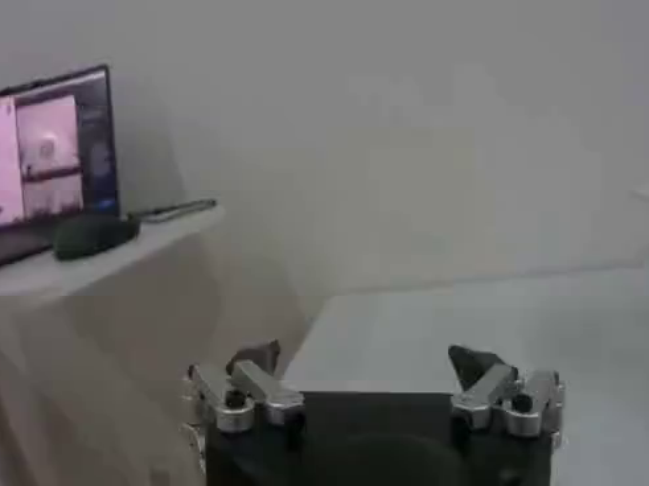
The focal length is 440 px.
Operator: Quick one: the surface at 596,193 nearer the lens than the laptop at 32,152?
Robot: Yes.
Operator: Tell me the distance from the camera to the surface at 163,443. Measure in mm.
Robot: 1104
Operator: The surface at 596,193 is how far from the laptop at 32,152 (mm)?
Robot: 950
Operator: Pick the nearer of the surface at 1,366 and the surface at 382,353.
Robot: surface at 382,353
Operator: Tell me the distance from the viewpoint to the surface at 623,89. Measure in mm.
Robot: 610
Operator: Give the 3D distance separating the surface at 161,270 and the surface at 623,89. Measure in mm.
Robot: 895
